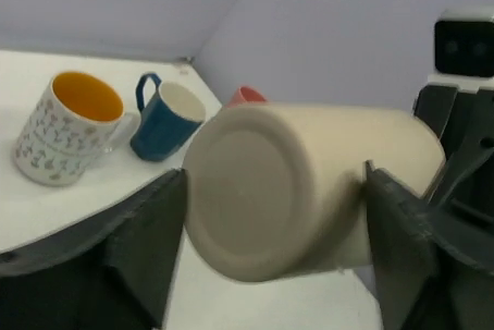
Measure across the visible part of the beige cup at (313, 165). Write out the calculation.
True size ≈ 6.0 cm
Edge pixels: (313, 106), (313, 272)
Apparent size = 272 − 106 = 166 px
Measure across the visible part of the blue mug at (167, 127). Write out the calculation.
True size ≈ 11.5 cm
Edge pixels: (164, 159), (173, 83)
Apparent size = √((173 − 164)² + (159 − 83)²) = 77 px
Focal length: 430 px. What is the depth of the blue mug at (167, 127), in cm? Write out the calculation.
Distance from the camera = focal length × true size ÷ apparent size = 430 × 11.5 ÷ 77 = 64.2 cm
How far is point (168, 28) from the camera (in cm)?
86.1
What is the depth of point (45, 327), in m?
0.07
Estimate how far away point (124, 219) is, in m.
0.11
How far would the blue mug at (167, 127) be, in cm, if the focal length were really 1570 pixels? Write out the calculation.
Distance from the camera = focal length × true size ÷ apparent size = 1570 × 11.5 ÷ 77 = 234.5 cm
